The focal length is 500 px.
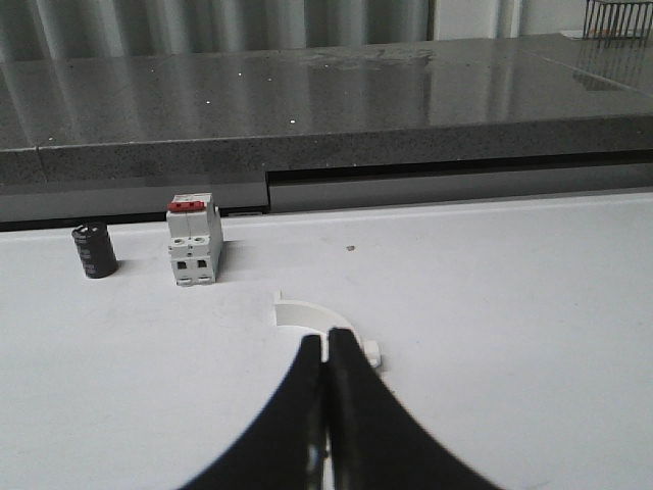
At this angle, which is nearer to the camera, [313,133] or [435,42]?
[313,133]

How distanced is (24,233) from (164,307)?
0.813 ft

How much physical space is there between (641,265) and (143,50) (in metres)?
0.970

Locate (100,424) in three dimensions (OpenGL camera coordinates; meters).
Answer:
(-0.144, -0.123, -0.327)

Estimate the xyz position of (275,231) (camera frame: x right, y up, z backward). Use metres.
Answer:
(-0.052, 0.002, -0.551)

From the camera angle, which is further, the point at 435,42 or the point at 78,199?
the point at 435,42

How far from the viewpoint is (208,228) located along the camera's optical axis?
1.497ft

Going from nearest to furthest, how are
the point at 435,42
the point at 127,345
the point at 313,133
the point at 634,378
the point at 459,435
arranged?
1. the point at 459,435
2. the point at 634,378
3. the point at 127,345
4. the point at 313,133
5. the point at 435,42

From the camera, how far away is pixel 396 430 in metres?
0.074

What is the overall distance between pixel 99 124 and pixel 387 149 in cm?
33.4

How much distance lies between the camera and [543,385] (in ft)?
1.114

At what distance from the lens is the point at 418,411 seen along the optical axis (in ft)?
1.063

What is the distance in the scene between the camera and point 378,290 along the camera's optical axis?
0.444 metres

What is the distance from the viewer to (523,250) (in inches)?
19.48

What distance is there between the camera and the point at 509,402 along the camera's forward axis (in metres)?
0.327

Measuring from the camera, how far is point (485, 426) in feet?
1.023

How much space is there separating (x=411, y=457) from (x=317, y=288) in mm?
386

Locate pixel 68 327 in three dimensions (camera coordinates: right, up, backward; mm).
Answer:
(-210, -78, -418)

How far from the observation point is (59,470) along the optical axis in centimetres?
29.8

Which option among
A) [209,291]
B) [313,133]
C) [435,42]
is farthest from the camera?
[435,42]

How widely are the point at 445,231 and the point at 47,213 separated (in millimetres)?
443

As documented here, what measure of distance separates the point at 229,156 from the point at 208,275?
0.462ft

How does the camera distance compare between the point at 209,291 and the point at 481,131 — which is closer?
the point at 209,291
